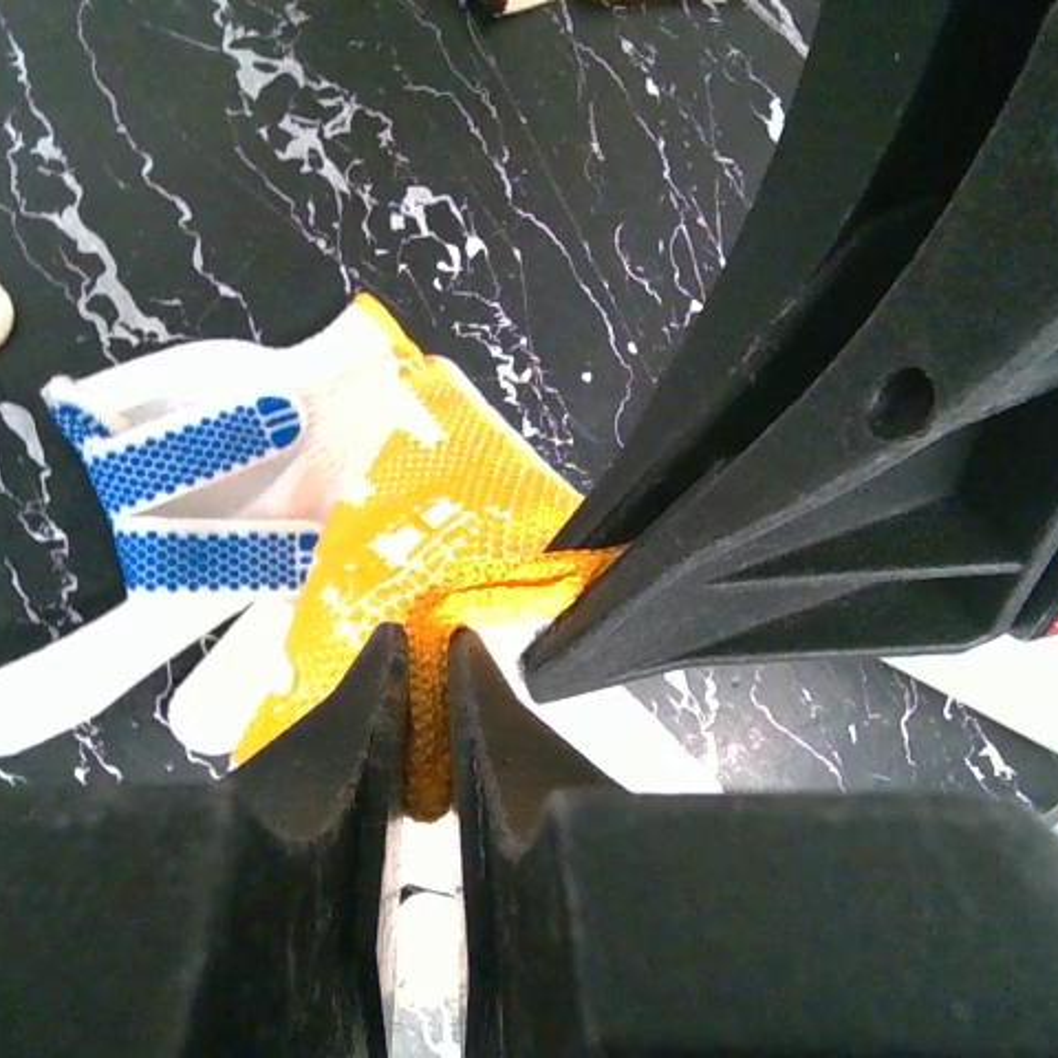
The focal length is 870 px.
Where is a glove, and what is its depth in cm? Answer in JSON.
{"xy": [217, 446], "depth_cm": 31.0}
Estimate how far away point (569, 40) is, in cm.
39.2
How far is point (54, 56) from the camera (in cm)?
33.2
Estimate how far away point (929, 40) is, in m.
0.09
